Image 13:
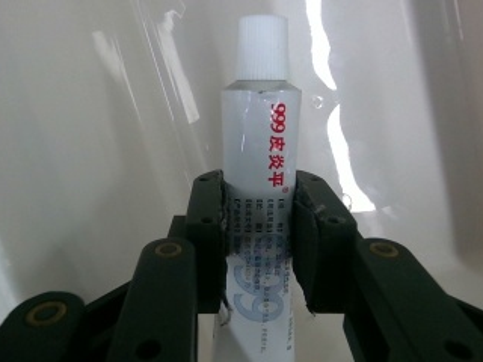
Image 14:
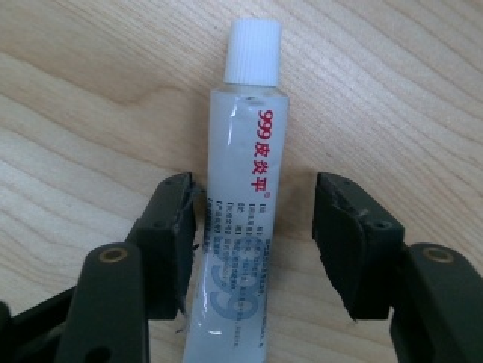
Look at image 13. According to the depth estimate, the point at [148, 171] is 7.2in from the camera.
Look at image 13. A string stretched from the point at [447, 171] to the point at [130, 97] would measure 6.9in.
